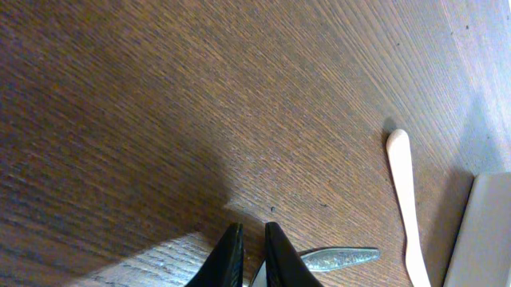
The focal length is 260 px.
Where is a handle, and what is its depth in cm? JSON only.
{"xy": [339, 257], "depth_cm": 15.2}
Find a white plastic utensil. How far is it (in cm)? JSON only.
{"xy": [403, 191], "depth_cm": 18.8}
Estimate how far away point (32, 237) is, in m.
0.069
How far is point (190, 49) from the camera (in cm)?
9.0
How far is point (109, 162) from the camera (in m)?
0.078
